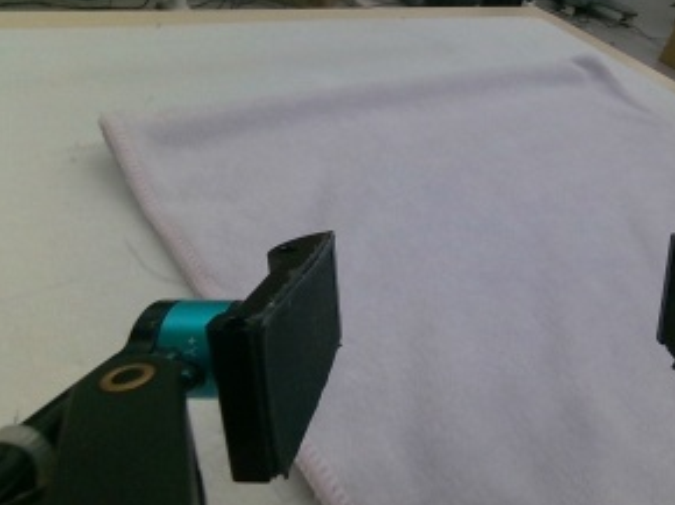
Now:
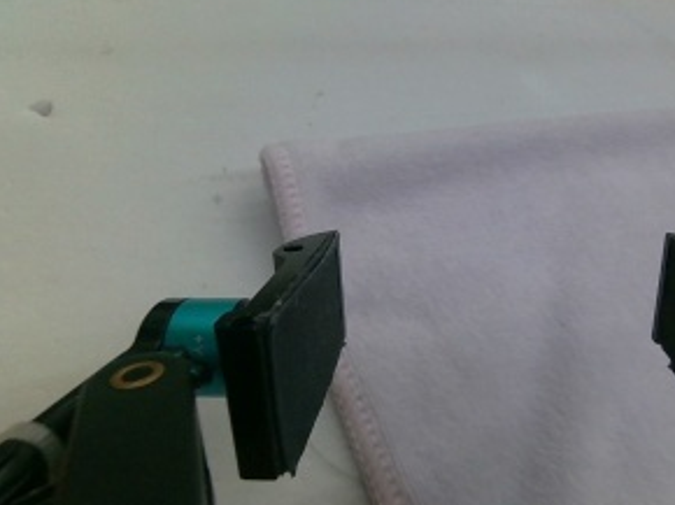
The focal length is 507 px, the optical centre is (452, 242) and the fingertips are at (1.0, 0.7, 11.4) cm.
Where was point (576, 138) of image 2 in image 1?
[344, 98]
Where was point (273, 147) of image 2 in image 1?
[108, 116]
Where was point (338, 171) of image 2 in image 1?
[162, 132]
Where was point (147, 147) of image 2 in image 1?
[14, 137]
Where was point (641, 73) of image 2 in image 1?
[415, 65]
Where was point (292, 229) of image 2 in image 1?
[138, 186]
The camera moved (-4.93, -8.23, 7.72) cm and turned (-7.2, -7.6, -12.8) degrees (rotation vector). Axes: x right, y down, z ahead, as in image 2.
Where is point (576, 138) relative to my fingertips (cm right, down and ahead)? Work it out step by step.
In image 1: (344, 98)
Lens distortion: small
Without the rotation = (344, 98) rotated by (7.2, 7.6, 12.8) degrees = (452, 16)
Shift in x = 452 - 576 = -124 px
Pixels from centre = 452 - 452 = 0 px
Depth = (focal length · move right - pixels from centre · move ahead) / shift = (507 · (-4.93) - 0 · 7.72) / (-124) = (-2499.51 - 0) / (-124) = -2499.51 / (-124) = 20.2 cm
Right of the camera = (x - centre x) · depth / focal length = (576 - 452) · 20.2 / 507 = 4.9 cm
Down from the camera = (y - centre y) · depth / focal length = (138 - 242) · 20.2 / 507 = -4.1 cm
From the fingertips = (right, down, depth) - fingertips = (4.9, -4.1, 20.2) - (1.0, 0.7, 11.4) = (3.9, -4.8, 8.8) cm
Between the fingers? no
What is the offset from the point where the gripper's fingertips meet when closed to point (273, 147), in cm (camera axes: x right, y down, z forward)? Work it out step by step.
In image 1: (108, 116)
Lens distortion: small
Without the rotation = (108, 116) rotated by (7.2, 7.6, 12.8) degrees = (226, -7)
Shift in y = -7 - 147 = -154 px
Pixels from centre = -7 - 242 = -249 px
Depth = (focal length · move down - pixels from centre · move ahead) / shift = (507 · (-8.23) - (-249) · 7.72) / (-154) = (-4172.61 - (-1922.28)) / (-154) = -2250.33 / (-154) = 14.6 cm
Right of the camera = (x - centre x) · depth / focal length = (273 - 452) · 14.6 / 507 = -5.2 cm
Down from the camera = (y - centre y) · depth / focal length = (147 - 242) · 14.6 / 507 = -2.7 cm
From the fingertips = (right, down, depth) - fingertips = (-5.2, -2.7, 14.6) - (1.0, 0.7, 11.4) = (-6.2, -3.4, 3.2) cm
Between the fingers? no
